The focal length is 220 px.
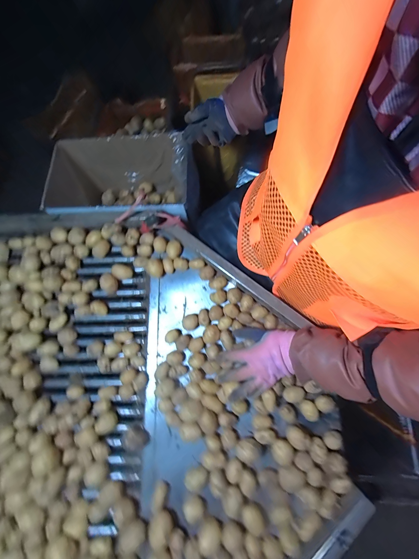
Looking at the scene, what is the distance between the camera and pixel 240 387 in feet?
1.426

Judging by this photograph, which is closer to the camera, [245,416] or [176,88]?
[245,416]

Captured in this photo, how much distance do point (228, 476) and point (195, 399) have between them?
162mm

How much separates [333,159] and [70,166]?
759 mm

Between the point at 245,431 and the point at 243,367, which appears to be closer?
the point at 243,367

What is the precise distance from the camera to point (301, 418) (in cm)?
48.2

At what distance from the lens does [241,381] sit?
43.8 cm

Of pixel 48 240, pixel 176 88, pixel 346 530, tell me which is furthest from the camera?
pixel 176 88

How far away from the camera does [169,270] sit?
0.565 metres

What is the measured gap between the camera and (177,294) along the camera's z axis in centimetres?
56.0

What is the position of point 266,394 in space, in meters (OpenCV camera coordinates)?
(0.119, 0.238, 0.453)

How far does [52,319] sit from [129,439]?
0.331 meters

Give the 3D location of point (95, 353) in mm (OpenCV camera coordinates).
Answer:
(-273, 177, 524)

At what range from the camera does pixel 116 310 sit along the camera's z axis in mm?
562

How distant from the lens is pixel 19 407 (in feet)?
1.575

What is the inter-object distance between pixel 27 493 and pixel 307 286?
0.655m

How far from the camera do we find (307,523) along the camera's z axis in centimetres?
42.6

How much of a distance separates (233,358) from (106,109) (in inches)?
39.64

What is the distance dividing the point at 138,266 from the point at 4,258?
38.1 centimetres

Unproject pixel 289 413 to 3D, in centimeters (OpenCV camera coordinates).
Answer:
(17.0, 28.5, 46.4)

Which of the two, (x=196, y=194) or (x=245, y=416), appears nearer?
(x=245, y=416)

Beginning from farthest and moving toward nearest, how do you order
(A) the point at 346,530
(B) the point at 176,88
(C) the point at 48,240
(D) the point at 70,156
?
1. (B) the point at 176,88
2. (D) the point at 70,156
3. (C) the point at 48,240
4. (A) the point at 346,530

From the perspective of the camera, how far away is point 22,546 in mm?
415
